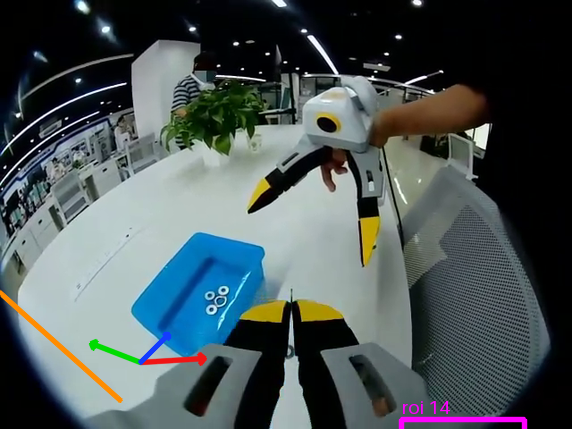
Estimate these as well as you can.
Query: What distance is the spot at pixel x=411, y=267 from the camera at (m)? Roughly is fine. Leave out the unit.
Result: 0.31
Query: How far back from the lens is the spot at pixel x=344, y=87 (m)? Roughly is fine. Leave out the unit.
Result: 0.18
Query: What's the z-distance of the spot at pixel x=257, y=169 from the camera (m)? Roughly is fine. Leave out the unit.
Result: 0.64
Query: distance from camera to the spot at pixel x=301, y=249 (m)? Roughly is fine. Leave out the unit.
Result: 0.31
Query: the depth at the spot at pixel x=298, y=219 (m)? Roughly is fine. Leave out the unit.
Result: 0.39
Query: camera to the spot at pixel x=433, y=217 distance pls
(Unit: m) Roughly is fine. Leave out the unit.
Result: 0.28
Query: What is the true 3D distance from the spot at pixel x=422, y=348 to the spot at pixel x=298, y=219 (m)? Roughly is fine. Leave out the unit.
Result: 0.33
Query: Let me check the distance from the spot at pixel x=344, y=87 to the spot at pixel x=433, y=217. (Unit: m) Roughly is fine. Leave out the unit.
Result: 0.28
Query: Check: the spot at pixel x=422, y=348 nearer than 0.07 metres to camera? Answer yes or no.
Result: no
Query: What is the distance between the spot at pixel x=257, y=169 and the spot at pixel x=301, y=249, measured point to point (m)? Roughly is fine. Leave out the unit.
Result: 0.41
